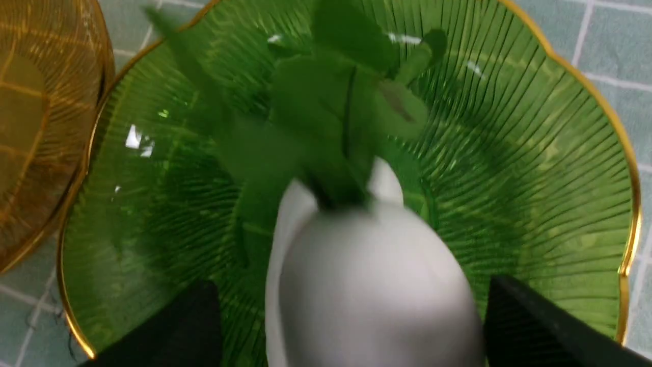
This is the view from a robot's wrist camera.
camera depth of the spot at pixel (630, 241) = 0.167 meters
camera depth of the spot at pixel (552, 18) = 0.227 meters
camera depth of the spot at pixel (261, 204) = 0.238 meters
camera depth of the spot at pixel (468, 103) = 0.214 meters
camera depth of the spot at pixel (53, 88) = 0.265 meters
camera depth of the spot at pixel (153, 44) = 0.227 meters
sensor-to-spot at pixel (596, 293) distance = 0.173 meters
the spot at pixel (468, 103) to the spot at pixel (153, 44) straight line = 0.155 meters
